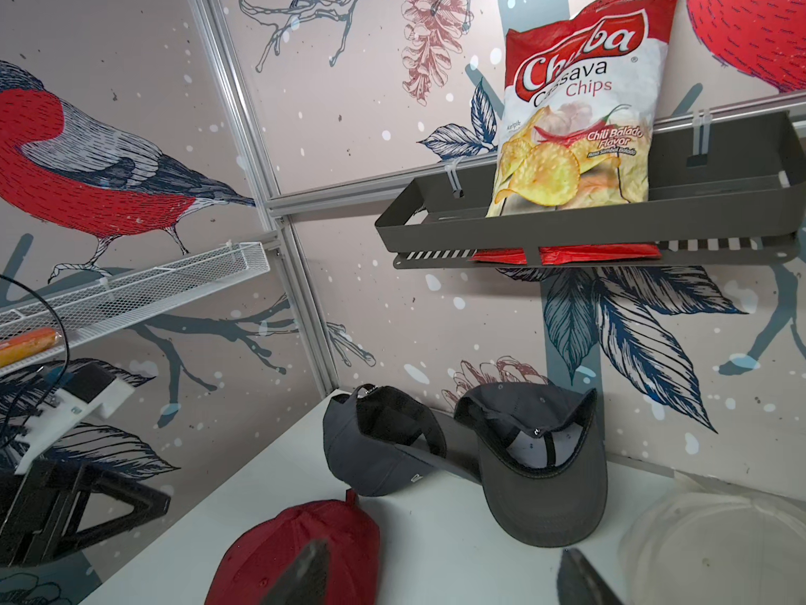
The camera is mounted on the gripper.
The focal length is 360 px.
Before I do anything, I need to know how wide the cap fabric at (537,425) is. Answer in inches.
6.4 in
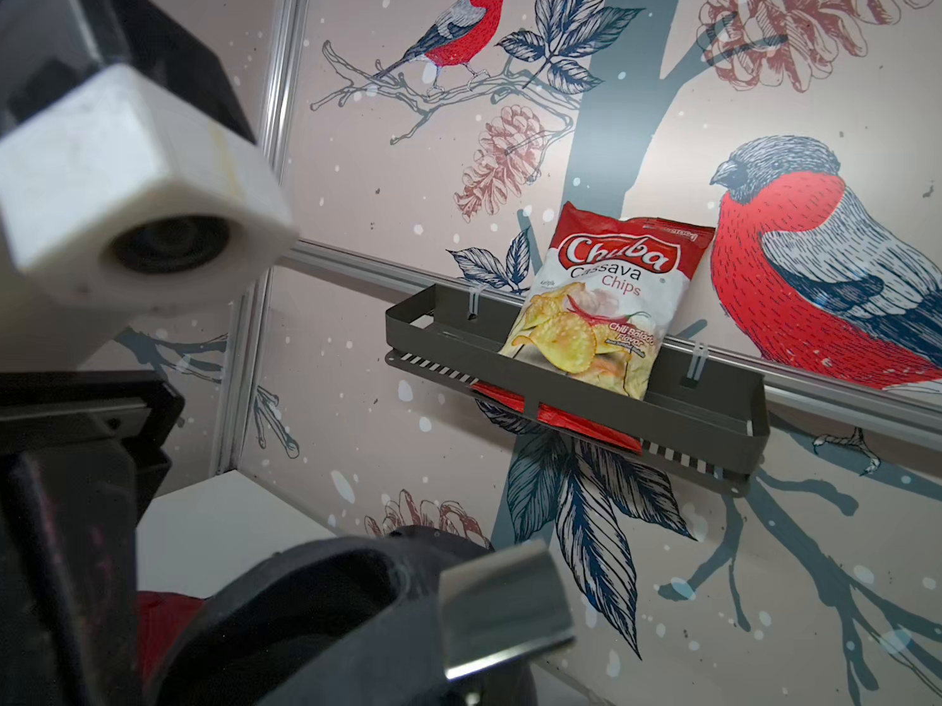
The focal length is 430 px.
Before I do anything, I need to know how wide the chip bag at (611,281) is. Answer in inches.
6.2 in
